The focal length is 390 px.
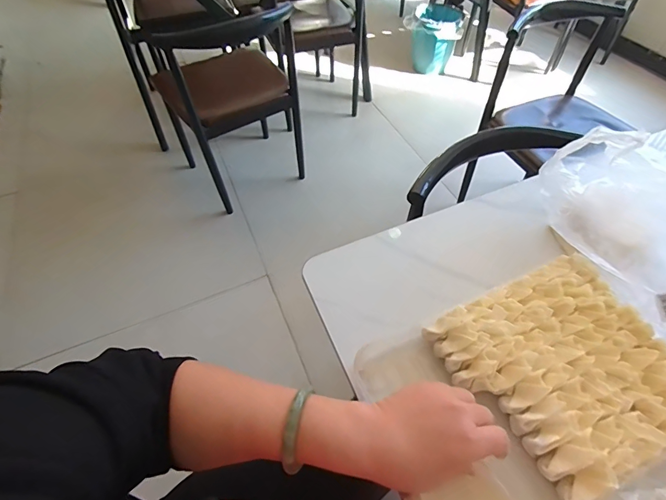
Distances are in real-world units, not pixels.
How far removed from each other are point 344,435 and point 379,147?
1610 millimetres

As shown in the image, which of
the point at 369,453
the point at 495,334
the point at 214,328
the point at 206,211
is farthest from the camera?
the point at 206,211

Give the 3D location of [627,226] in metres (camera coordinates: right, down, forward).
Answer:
(0.325, -0.027, 0.421)

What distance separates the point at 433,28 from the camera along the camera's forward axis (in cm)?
177.3

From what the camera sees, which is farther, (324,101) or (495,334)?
(324,101)

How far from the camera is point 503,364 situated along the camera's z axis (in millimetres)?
390

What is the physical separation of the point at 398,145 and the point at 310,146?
43.1 centimetres

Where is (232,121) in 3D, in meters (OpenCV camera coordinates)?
(-0.316, -0.409, 1.227)

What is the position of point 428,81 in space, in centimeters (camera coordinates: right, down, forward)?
(47.7, -83.9, 187.7)

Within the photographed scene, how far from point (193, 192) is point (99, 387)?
141.7 cm

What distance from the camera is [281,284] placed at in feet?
4.290

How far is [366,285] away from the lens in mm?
516

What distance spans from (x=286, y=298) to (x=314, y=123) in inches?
31.55

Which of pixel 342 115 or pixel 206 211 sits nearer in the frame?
pixel 206 211

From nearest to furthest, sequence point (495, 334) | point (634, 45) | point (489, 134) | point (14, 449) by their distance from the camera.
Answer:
point (14, 449) → point (495, 334) → point (489, 134) → point (634, 45)

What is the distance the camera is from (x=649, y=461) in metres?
0.337

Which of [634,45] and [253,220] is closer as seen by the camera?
[253,220]

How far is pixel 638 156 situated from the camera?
471 millimetres

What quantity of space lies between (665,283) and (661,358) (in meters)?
0.078

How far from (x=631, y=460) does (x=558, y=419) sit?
0.059 metres

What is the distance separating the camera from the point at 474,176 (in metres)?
1.324

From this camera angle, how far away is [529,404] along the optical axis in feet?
1.213

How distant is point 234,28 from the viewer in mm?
1021
